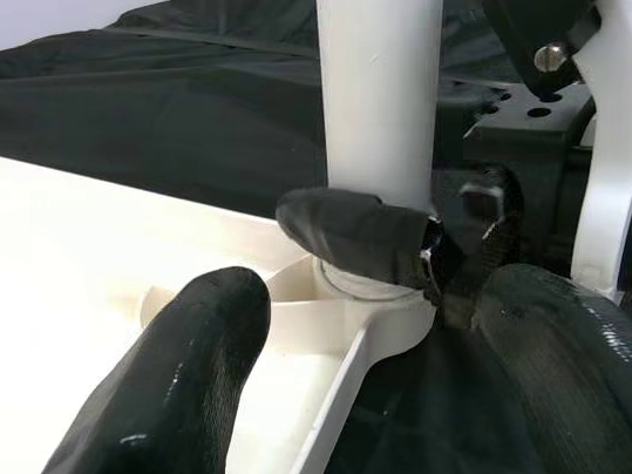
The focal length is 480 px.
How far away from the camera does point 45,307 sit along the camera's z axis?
21.6 centimetres

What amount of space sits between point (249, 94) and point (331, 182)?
0.775 ft

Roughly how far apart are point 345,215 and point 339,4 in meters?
0.056

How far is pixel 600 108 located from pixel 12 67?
0.462 meters

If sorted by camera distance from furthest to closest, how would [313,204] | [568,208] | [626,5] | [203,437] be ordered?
[313,204] → [568,208] → [626,5] → [203,437]

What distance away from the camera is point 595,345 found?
0.209ft

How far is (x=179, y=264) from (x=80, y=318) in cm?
4.8

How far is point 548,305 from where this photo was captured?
7.7cm

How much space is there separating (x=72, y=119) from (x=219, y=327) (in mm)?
338

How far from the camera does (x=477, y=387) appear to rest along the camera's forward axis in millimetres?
177

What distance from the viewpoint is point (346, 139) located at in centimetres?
14.3

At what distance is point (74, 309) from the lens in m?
0.214

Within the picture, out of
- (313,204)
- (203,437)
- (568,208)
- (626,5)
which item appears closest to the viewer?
(203,437)

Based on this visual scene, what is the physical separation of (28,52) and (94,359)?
0.355m

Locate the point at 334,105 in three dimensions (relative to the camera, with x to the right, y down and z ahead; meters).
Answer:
(0.006, -0.039, 0.142)

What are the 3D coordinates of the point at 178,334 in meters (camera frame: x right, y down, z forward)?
(-0.020, 0.014, 0.068)

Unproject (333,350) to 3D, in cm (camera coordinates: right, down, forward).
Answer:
(0.7, 4.4, 18.6)

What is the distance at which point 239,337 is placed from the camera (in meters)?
0.080

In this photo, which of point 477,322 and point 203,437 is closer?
point 203,437

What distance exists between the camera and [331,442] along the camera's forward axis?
15.9 centimetres

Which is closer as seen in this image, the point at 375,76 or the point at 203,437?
the point at 203,437

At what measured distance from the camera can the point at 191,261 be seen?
22.3 cm

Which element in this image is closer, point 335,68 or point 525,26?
point 525,26
